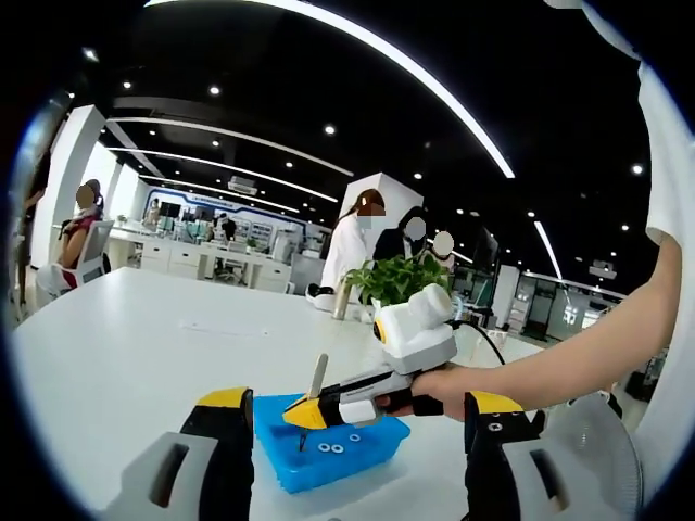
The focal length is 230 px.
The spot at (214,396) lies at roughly 8.1 cm from the camera.
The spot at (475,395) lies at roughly 9.3 cm from the camera.
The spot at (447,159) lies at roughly 252.3 cm from the camera.
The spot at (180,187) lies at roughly 407.2 cm from the camera.
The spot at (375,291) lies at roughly 78.9 cm from the camera.
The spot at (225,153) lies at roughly 329.6 cm from the camera.
